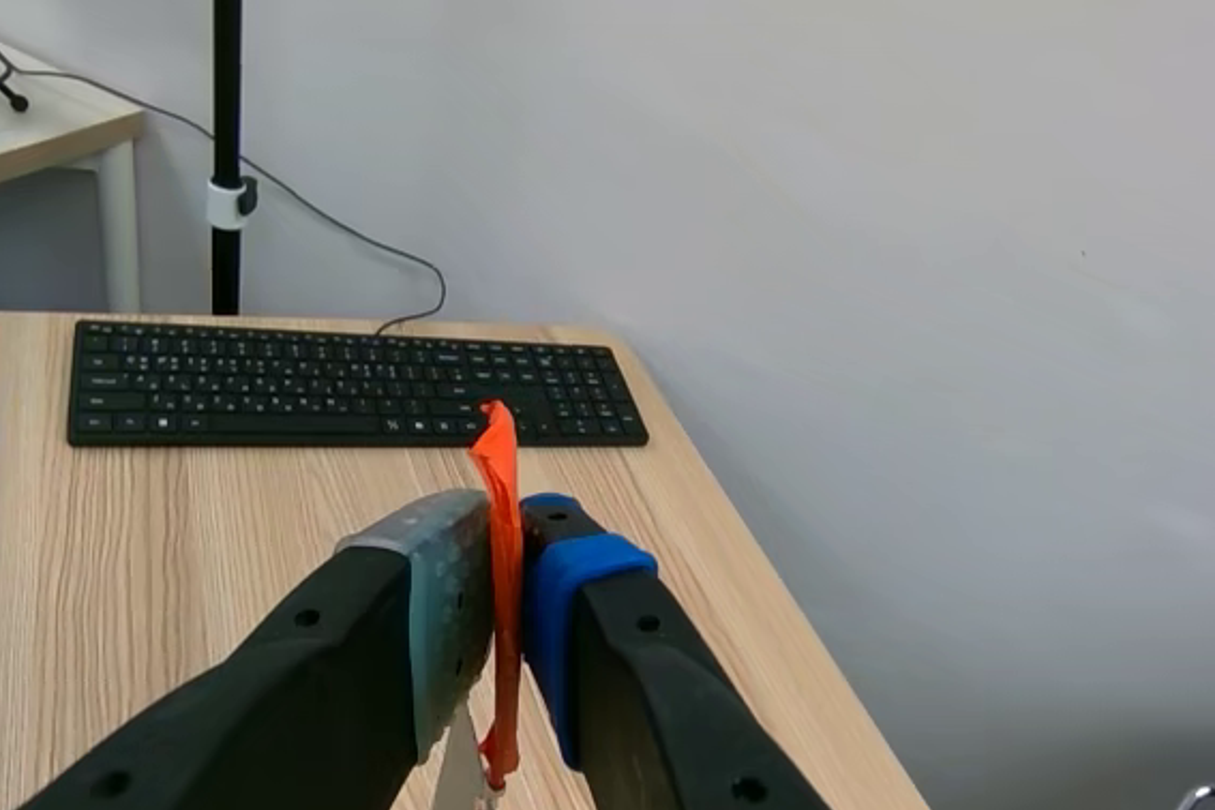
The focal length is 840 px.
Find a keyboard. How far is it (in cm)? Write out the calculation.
Pixel: (348, 382)
Opposite edges: (69, 382), (626, 385)
Span in pixels = √((626 − 69)² + (385 − 382)²) = 557 px
Actual span ≈ 40.6 cm
Distance = focal length × actual span / span in pixels = 840 × 40.6 / 557 = 61.2 cm
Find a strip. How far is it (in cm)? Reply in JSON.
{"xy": [506, 575], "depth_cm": 12.0}
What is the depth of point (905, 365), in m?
0.712
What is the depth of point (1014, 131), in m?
0.592
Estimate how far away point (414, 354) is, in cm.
65.1
